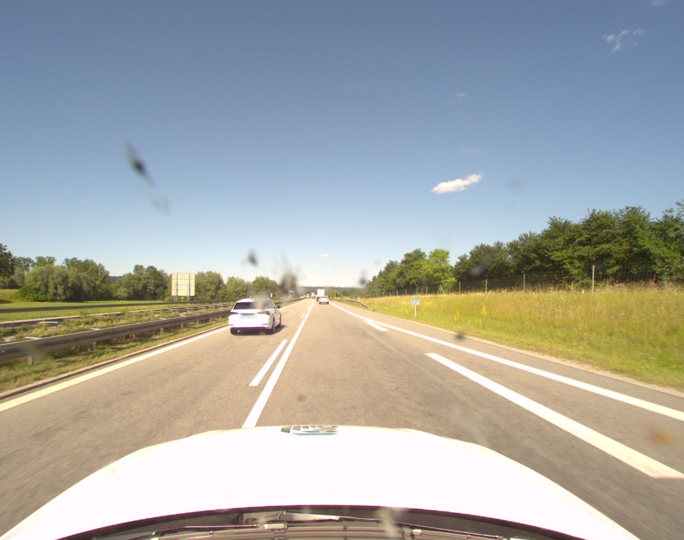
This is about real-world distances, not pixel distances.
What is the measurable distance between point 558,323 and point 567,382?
9912mm

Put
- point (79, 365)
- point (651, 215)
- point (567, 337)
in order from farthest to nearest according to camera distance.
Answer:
point (651, 215) → point (567, 337) → point (79, 365)

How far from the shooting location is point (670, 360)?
8415 millimetres

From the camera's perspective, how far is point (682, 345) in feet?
32.3

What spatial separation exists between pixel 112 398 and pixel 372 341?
7.92 metres

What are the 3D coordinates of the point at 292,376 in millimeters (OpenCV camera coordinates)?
(-985, 2007, 6444)

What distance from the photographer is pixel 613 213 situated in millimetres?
46102

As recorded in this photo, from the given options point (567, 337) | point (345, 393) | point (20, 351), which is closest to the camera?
point (345, 393)

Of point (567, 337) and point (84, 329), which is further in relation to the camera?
point (567, 337)

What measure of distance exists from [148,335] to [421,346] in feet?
30.2

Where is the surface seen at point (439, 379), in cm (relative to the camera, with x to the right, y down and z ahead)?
(169, 193, 630)

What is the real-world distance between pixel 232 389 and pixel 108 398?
6.10 ft

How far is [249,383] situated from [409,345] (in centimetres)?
586

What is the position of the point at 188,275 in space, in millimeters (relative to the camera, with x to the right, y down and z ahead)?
(-25906, 996, 55511)

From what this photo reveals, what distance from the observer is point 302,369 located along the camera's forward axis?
7007 mm

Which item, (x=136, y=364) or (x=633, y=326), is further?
(x=633, y=326)

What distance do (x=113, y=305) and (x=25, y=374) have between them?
30.8 m

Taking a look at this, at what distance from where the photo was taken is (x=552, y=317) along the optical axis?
50.9 ft

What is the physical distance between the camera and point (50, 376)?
5.88m

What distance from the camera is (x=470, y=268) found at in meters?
71.9

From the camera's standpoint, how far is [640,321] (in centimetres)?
1208

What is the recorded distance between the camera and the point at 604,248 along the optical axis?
144 ft

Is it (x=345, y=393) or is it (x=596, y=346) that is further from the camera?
(x=596, y=346)
